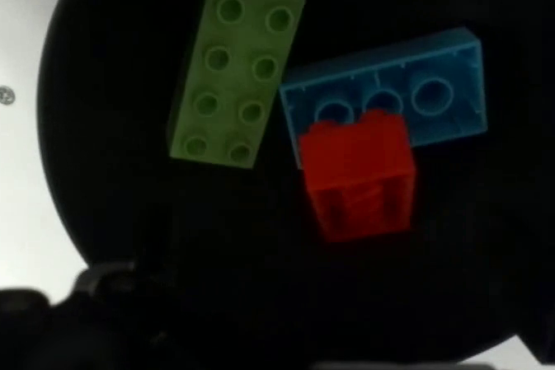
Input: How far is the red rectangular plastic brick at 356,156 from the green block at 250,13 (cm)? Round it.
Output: About 5 cm.
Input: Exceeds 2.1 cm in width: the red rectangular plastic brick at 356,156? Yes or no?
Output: Yes.
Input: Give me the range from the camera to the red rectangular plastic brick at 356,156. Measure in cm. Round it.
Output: About 18 cm.
